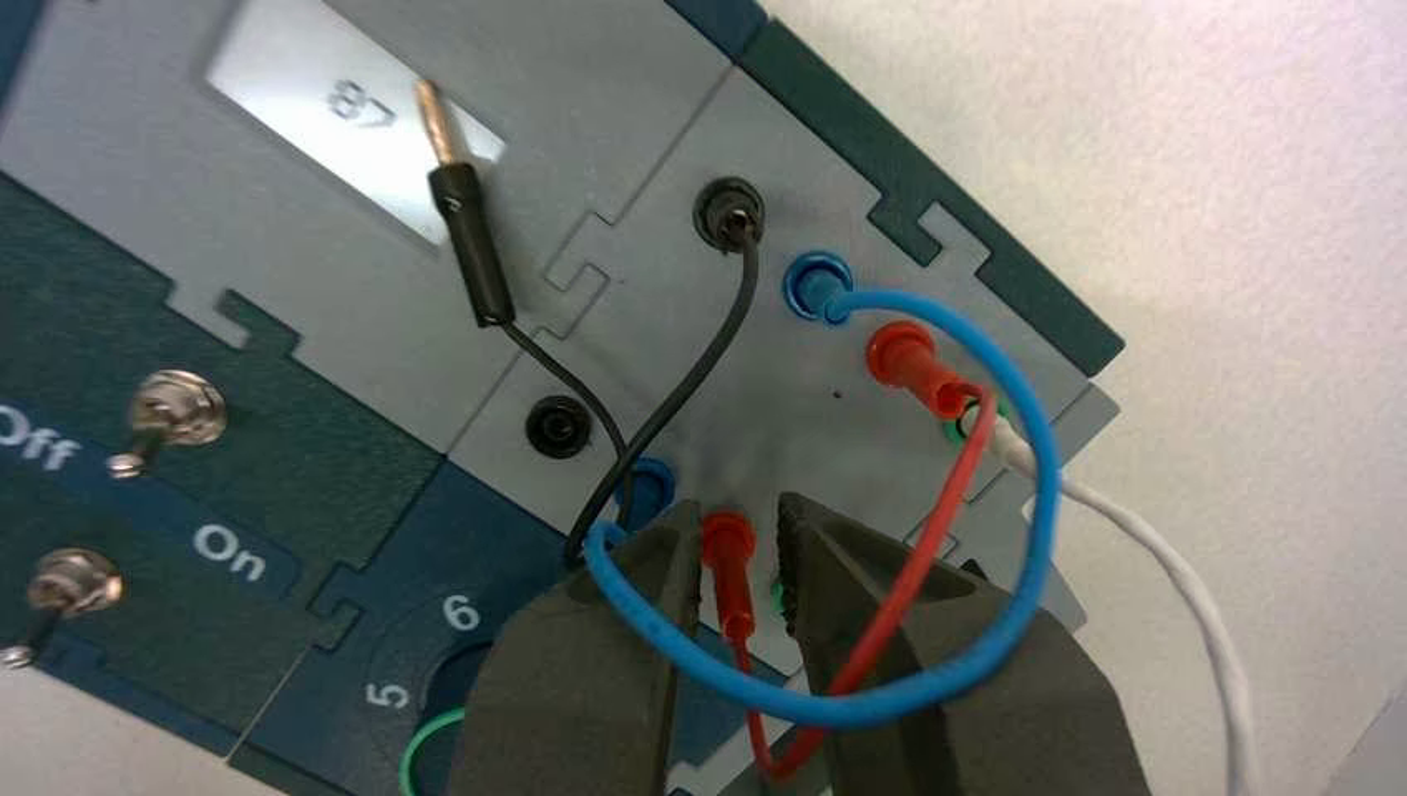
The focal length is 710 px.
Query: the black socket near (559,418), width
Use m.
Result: 0.014
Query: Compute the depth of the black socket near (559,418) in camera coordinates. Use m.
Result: 0.150
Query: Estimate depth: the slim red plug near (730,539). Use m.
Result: 0.156
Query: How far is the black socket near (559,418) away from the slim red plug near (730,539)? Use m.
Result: 0.046
